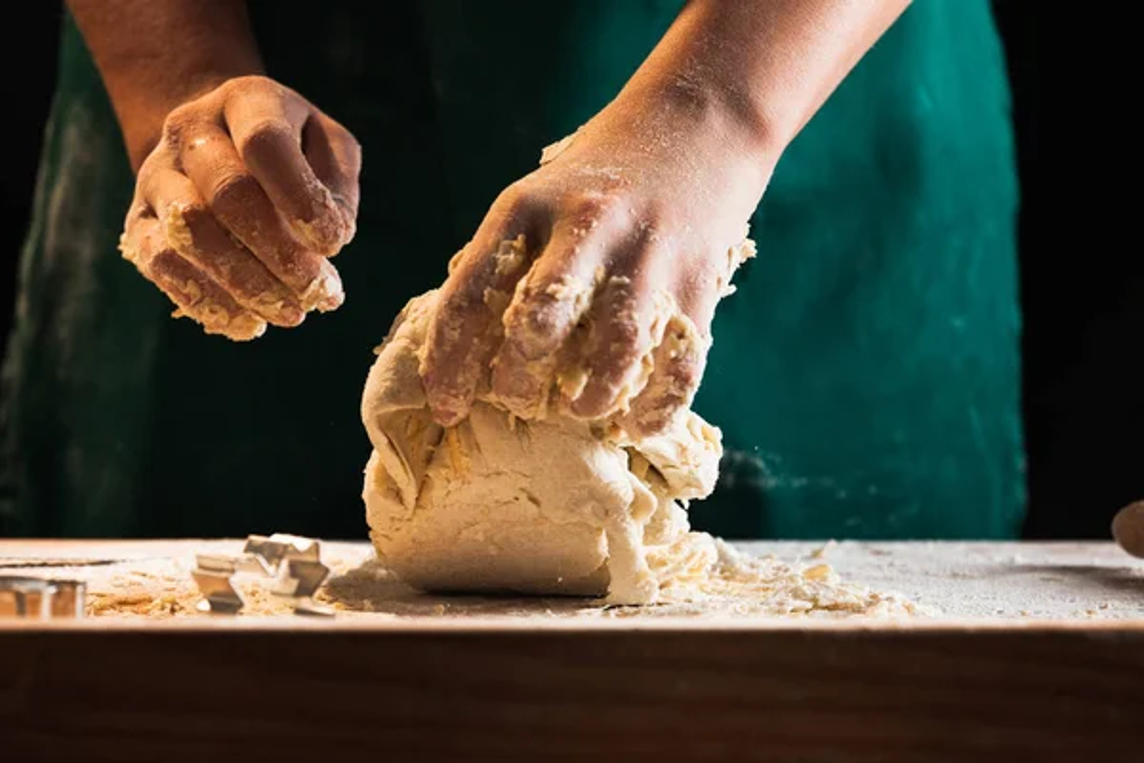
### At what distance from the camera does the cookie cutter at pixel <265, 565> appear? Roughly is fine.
Roughly 42 inches from the viewpoint.

